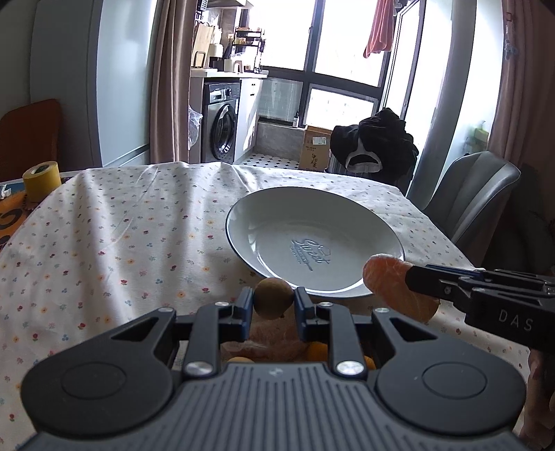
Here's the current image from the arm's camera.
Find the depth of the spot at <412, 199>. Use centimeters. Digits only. 125.0
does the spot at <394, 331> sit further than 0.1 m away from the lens no
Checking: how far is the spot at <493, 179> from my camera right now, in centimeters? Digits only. 74.6
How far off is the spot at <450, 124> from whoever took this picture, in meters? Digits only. 0.960
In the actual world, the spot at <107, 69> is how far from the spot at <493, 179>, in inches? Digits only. 60.0
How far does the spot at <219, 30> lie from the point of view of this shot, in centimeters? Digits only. 201.1
